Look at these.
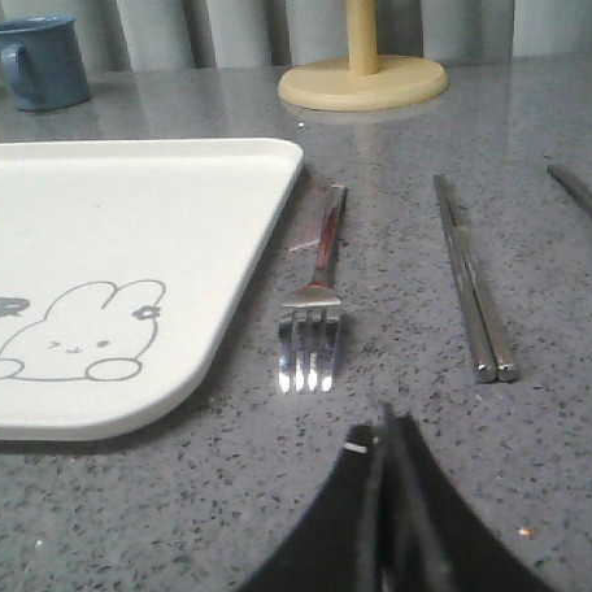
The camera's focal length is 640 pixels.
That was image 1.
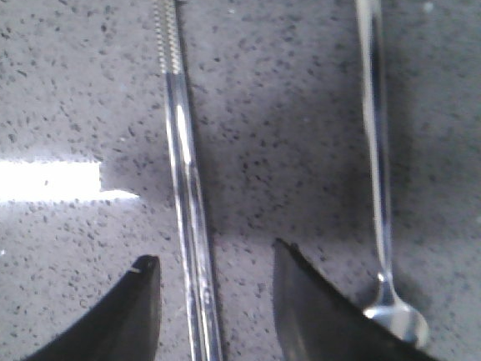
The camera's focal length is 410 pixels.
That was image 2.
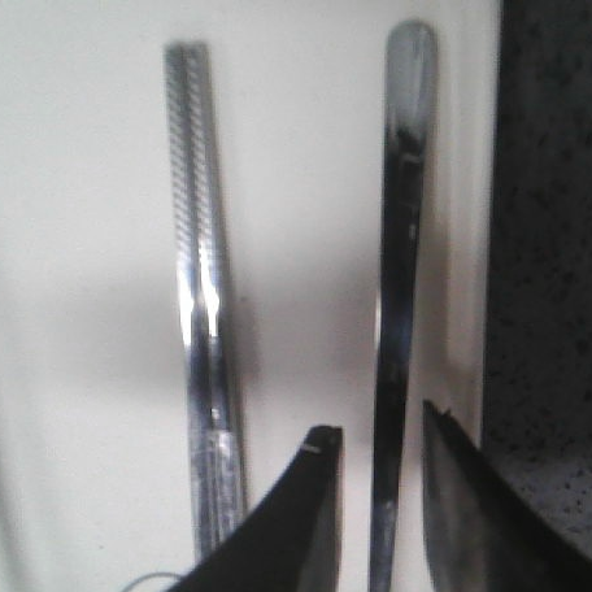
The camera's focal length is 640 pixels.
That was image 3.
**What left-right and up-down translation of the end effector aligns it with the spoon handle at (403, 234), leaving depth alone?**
right 0.1 in, then up 1.5 in

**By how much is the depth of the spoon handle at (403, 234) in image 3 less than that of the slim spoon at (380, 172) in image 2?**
1.3 in

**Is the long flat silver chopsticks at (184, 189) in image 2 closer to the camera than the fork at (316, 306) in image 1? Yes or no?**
yes

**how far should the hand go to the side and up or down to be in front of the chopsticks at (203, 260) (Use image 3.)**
left 1.5 in, then up 1.2 in

